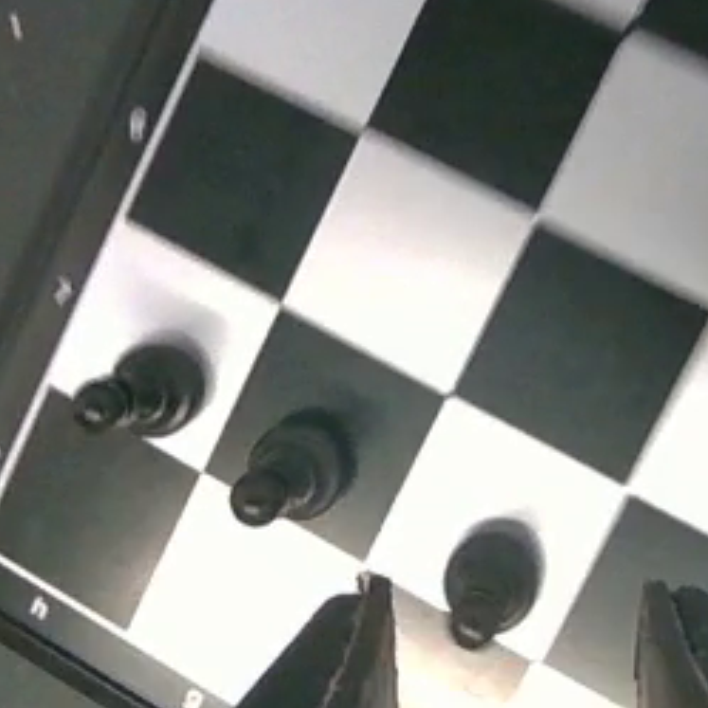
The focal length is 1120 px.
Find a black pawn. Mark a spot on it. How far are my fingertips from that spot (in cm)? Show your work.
Where the fingertips would meet: at (515, 649), depth ≈ 9.6 cm
Black pawn: at (490, 572), depth ≈ 16.8 cm
Ahead = object depth - fingertip depth = 16.8 - 9.6 = 7.2 cm
Right of the fingertips ≈ -0.2 cm
Down from the fingertips ≈ 1.4 cm
Straight-line distance = √(ahead² + right² + down²) = √(7.2² + (-0.2)² + 1.4²) = 7.3 cm
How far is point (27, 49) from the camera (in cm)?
20.7
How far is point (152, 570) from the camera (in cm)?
18.8
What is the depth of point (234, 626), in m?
0.186
